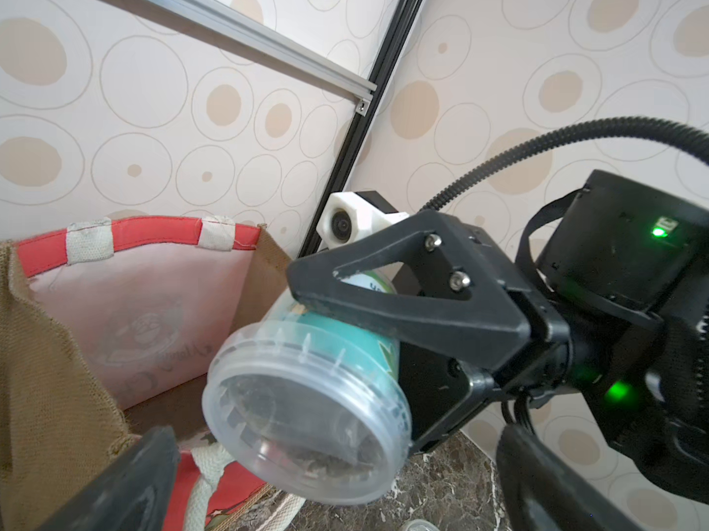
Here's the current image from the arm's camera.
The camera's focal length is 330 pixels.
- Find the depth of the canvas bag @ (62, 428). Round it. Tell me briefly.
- About 0.20 m from the camera.
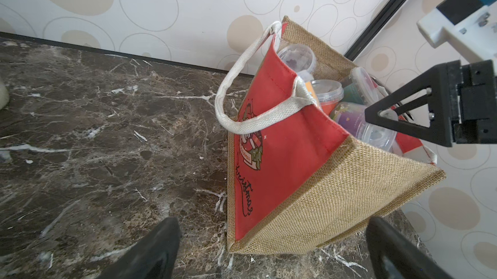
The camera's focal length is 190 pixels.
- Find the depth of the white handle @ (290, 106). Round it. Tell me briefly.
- About 0.19 m from the camera.
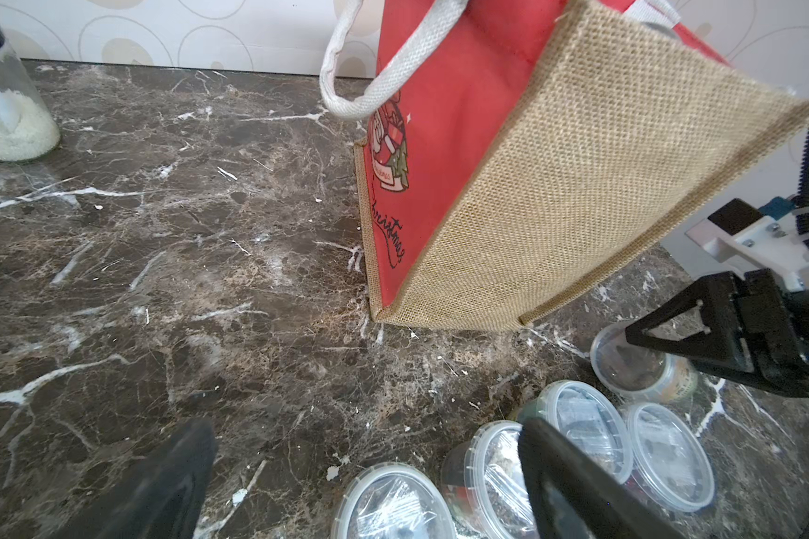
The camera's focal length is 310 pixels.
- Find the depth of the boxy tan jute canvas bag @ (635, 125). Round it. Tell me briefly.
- About 0.16 m from the camera.
